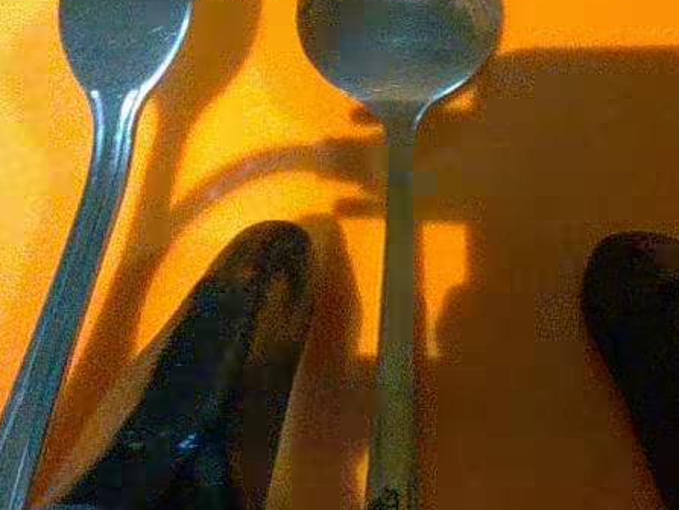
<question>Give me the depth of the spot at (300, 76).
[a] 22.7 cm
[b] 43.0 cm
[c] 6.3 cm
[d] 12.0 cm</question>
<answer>d</answer>
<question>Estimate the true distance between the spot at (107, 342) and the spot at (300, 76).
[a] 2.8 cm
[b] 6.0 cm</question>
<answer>b</answer>
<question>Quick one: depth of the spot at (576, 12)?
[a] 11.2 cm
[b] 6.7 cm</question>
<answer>a</answer>
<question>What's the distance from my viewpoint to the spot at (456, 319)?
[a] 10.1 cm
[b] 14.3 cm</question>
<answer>a</answer>
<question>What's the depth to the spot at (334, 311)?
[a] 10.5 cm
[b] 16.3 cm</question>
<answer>a</answer>
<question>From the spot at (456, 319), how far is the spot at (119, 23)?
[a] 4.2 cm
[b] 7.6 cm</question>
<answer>b</answer>
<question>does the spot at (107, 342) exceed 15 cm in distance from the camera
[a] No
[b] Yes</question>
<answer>a</answer>
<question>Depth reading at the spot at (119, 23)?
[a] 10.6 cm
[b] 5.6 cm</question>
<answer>a</answer>
